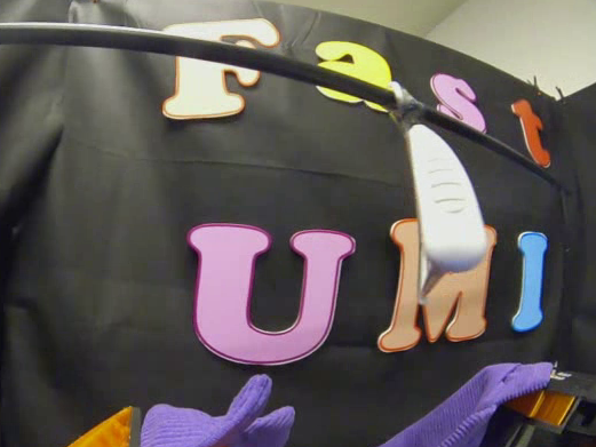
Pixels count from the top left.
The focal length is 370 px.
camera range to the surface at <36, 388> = 43.1 centimeters
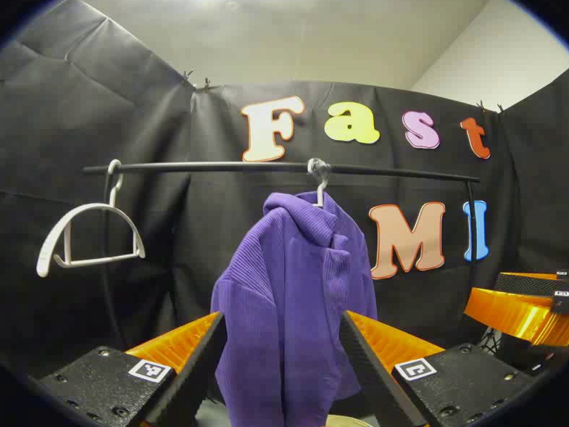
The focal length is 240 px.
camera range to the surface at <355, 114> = 86.8 centimeters
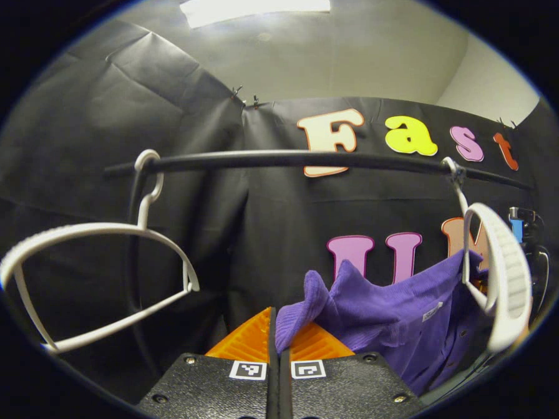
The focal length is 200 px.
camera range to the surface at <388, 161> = 17.4 centimeters
